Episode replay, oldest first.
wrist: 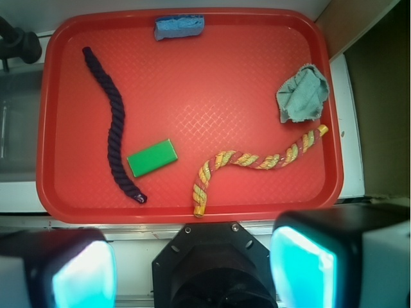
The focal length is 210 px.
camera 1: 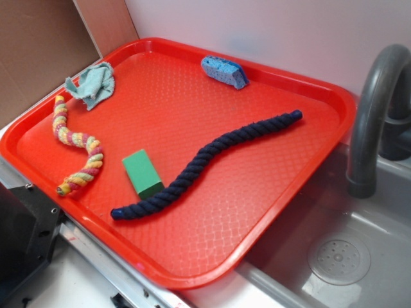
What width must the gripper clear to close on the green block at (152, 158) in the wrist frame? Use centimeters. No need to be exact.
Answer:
3 centimeters.
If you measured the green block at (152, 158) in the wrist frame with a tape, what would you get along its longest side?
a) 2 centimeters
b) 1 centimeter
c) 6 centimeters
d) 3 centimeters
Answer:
c
